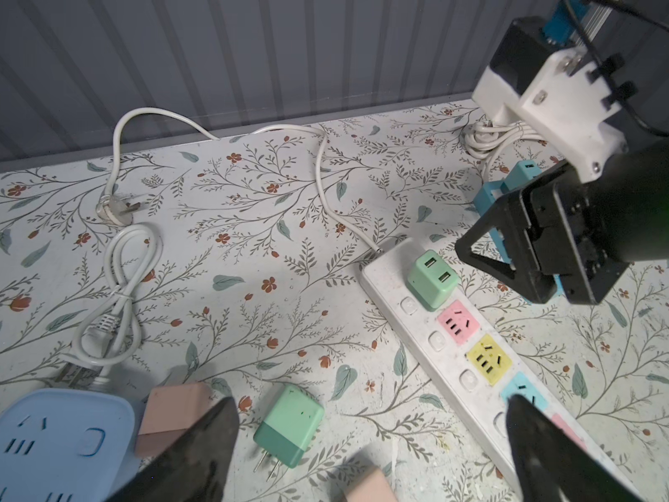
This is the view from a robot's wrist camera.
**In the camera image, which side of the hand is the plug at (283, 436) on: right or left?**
left

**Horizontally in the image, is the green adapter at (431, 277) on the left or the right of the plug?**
right

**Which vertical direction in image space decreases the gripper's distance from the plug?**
down

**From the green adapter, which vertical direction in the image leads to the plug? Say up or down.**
down

